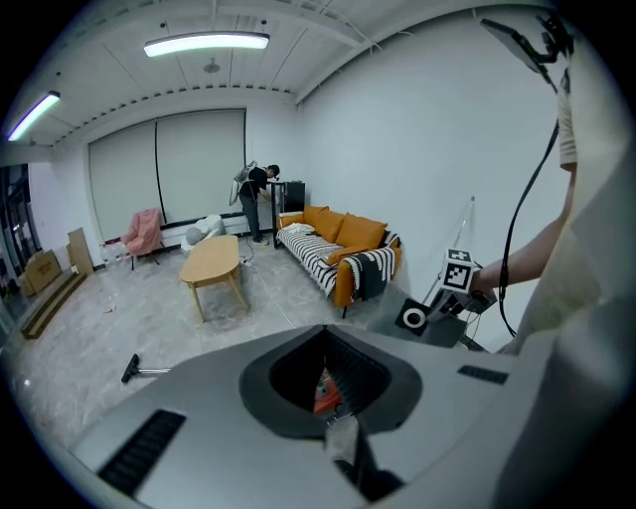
shallower of the surface at column 375, row 143 and the surface at column 447, row 208: The surface at column 447, row 208.
distance camera to the surface at column 324, row 321: 4.0 ft.
nearer item, the surface at column 331, row 202 vs the surface at column 383, row 275: The surface at column 383, row 275.
lens-to-surface at column 276, row 121 distance: 7.6 ft.
the surface at column 224, row 177 camera range: 8.2 ft.
